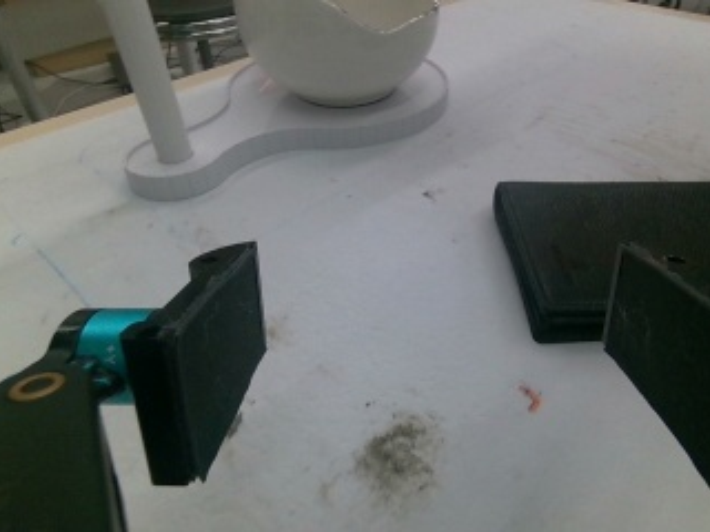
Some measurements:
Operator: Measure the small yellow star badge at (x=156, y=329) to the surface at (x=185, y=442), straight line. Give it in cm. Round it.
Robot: Not in frame
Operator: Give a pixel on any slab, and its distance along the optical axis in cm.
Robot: (x=697, y=238), 21 centimetres
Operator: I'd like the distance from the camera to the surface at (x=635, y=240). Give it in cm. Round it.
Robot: Approximately 21 centimetres
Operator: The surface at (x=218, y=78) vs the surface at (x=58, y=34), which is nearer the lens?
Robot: The surface at (x=218, y=78)
